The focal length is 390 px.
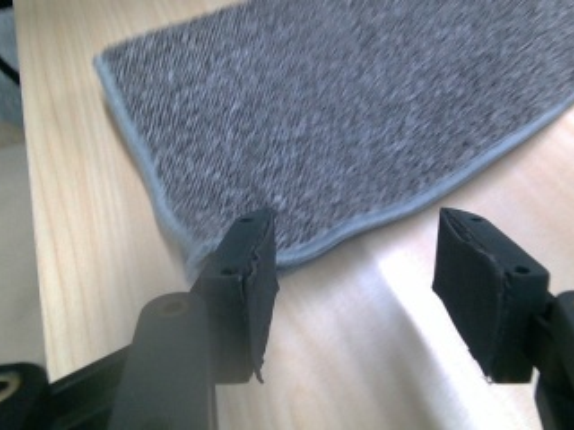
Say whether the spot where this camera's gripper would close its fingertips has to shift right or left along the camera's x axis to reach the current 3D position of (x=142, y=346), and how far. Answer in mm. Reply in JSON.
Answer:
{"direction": "left", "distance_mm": 41}

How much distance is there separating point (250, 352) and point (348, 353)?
61mm

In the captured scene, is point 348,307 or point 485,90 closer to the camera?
point 348,307

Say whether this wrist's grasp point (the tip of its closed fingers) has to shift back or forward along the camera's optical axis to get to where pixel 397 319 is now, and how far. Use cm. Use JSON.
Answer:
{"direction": "forward", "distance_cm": 1.9}

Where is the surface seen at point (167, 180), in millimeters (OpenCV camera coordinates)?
(-51, -15, 174)

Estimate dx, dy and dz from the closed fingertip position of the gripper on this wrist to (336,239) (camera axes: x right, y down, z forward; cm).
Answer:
(0.0, 0.3, 3.7)

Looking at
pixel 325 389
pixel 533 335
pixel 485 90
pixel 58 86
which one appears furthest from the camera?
pixel 58 86

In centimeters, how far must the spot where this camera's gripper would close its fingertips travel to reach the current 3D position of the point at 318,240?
3.8

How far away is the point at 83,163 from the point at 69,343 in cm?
8.3

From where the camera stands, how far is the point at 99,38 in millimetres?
238

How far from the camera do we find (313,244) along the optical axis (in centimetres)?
14.8

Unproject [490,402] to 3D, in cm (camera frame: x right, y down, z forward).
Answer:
(6.3, 5.8, 11.4)

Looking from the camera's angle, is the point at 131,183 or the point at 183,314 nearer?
the point at 183,314

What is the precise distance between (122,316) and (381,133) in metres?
0.127

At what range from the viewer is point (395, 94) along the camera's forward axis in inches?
7.07

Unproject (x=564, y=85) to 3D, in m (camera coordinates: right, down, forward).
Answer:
(0.127, -0.060, 0.166)

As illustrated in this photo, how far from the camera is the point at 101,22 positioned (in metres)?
0.246

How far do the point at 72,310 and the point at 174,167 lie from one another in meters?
0.069

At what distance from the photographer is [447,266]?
90mm

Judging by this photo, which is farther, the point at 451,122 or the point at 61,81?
the point at 61,81

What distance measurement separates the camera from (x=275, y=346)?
0.132 metres

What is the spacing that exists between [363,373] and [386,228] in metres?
0.054

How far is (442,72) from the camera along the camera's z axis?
181 mm

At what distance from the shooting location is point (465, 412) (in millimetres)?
114

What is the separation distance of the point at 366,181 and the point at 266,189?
4.2 cm

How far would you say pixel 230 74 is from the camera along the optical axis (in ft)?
0.641

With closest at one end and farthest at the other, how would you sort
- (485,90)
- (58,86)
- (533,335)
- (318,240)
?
(533,335) → (318,240) → (485,90) → (58,86)
